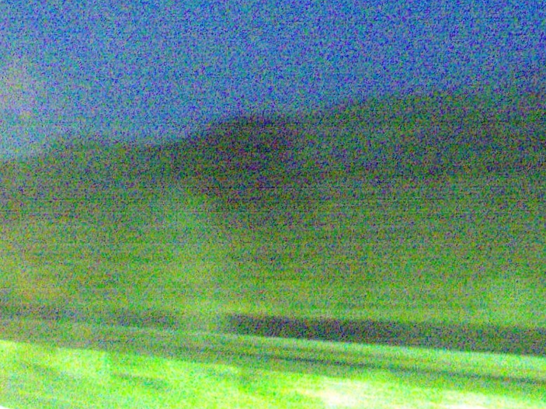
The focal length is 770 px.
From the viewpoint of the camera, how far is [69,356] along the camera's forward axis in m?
10.3

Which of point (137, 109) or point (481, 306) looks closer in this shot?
point (481, 306)

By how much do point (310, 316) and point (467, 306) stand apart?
68.0 inches

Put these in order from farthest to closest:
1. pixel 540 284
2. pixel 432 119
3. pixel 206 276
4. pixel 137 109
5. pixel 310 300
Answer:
1. pixel 137 109
2. pixel 206 276
3. pixel 310 300
4. pixel 432 119
5. pixel 540 284

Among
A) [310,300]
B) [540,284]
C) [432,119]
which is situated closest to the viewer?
[540,284]

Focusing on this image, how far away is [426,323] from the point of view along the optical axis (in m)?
7.22

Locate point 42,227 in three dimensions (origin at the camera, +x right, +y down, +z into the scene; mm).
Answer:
(-3280, 324, 10887)

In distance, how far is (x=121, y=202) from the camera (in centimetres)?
985

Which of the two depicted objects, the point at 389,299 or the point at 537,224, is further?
the point at 389,299

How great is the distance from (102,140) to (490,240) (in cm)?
551

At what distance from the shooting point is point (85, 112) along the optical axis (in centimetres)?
1031

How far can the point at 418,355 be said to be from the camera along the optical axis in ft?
20.8

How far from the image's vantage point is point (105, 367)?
32.6 feet

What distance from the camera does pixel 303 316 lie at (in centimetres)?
811

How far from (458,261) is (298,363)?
180 cm

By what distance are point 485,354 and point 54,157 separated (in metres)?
7.02

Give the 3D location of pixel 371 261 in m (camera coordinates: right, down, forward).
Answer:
(0.96, 0.55, 7.59)

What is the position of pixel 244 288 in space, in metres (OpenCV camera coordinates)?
(-0.33, 0.92, 8.61)

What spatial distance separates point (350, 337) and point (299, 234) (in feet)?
3.85

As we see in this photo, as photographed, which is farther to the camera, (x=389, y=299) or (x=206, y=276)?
(x=206, y=276)

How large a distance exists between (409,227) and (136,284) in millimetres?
3855

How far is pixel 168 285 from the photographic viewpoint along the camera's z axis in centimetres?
944

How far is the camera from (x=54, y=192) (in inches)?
444
